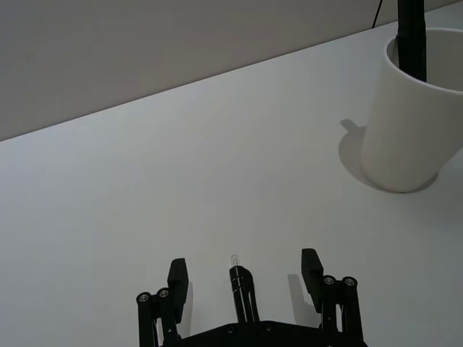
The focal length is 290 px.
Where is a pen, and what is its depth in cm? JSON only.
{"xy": [241, 281], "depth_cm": 20.6}
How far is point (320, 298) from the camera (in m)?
0.150
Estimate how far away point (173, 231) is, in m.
0.232
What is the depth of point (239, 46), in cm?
37.5
